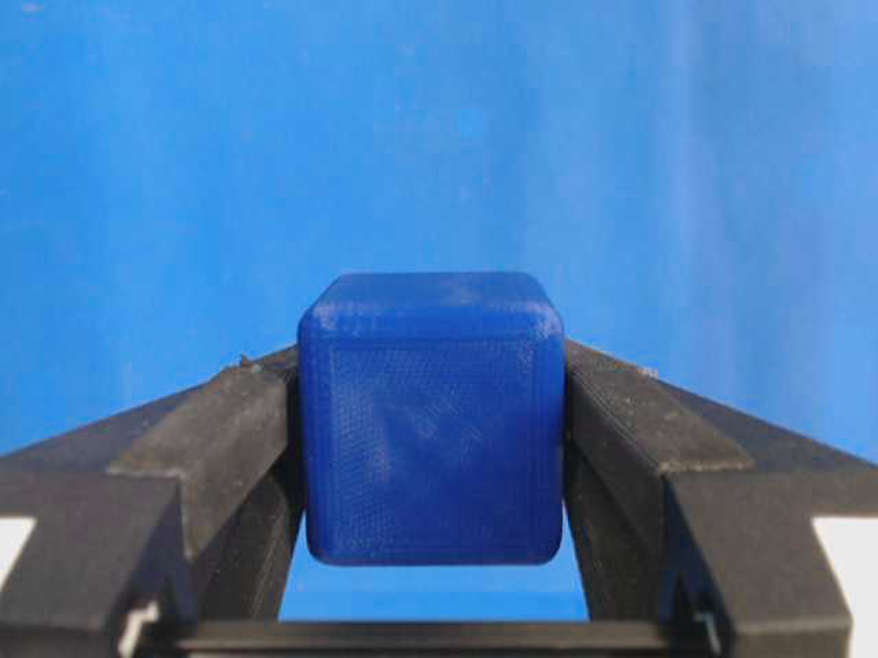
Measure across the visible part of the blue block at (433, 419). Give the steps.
Physical size ≈ 3.9 cm
Edge pixels: (302, 419), (563, 419)
Size in the image = 563 − 302 = 261 px
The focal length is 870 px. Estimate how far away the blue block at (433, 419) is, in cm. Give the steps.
Distance from the camera = focal length × physical size ÷ size in the image = 870 × 3.9 ÷ 261 = 13.0 cm
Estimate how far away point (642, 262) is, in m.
0.348
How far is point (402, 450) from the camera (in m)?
0.130
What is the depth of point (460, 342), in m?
0.128
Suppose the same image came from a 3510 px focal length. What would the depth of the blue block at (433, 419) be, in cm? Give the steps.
Distance from the camera = focal length × physical size ÷ size in the image = 3510 × 3.9 ÷ 261 = 52.4 cm
